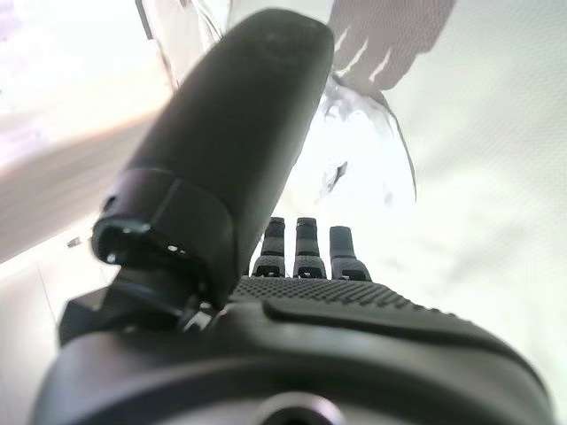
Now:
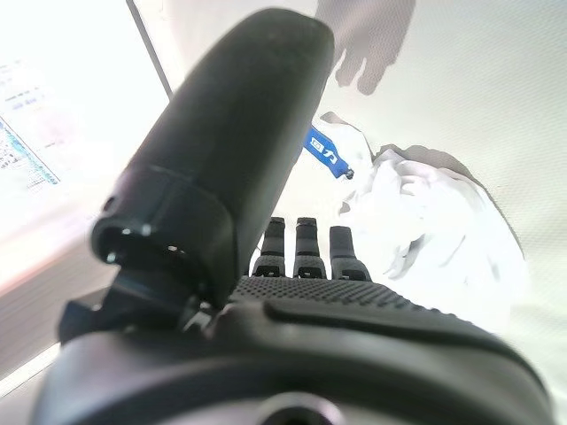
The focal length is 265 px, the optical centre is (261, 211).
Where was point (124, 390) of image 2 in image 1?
on the gripper
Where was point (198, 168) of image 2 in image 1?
on the gripper
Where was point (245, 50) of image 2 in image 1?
on the gripper
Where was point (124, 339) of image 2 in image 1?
on the gripper
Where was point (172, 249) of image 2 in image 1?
on the gripper
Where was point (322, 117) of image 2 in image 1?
hidden
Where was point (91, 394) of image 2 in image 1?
on the gripper
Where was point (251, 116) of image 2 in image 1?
on the gripper
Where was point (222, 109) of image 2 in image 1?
on the gripper
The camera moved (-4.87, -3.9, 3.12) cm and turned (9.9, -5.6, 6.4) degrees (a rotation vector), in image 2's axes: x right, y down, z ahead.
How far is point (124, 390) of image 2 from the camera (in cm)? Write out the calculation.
Same point in image 1: it moves with the camera, so can't triangulate
Depth ≈ 4.2 cm
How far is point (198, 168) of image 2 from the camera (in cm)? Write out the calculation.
Same point in image 1: it moves with the camera, so can't triangulate
Depth ≈ 5.3 cm
